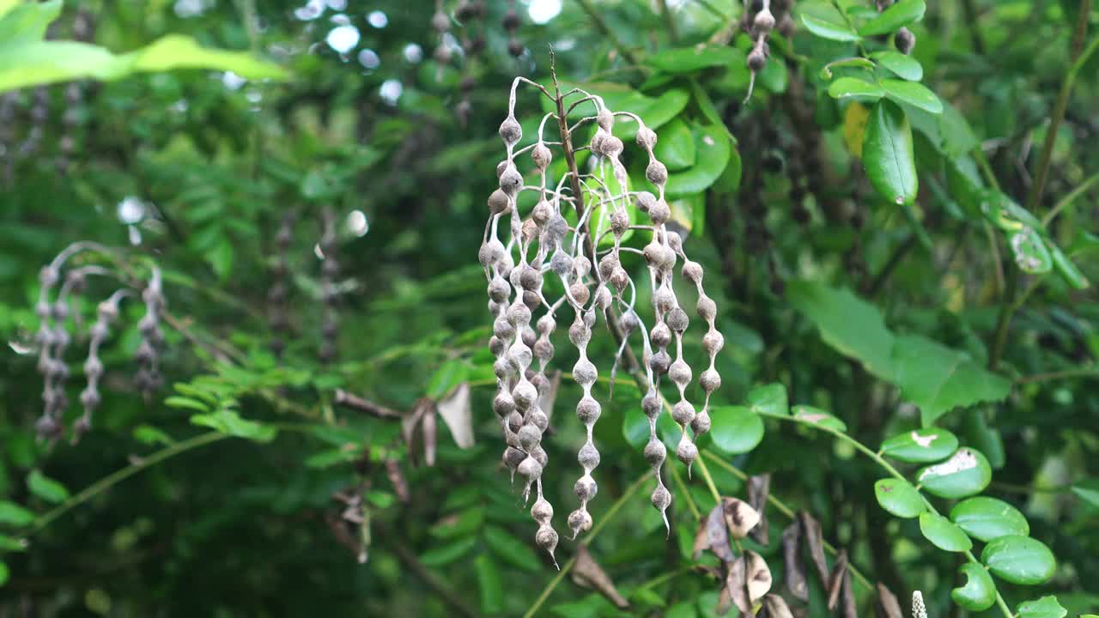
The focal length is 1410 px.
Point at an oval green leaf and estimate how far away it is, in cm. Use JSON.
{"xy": [890, 153], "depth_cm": 67.8}
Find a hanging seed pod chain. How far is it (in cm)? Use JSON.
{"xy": [584, 294], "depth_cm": 61.4}
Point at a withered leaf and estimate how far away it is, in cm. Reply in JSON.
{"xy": [795, 562], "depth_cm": 70.5}
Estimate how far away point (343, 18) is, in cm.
107.8
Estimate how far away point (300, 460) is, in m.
1.065
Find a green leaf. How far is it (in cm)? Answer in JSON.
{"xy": [942, 378], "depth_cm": 76.8}
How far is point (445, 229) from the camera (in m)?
1.143
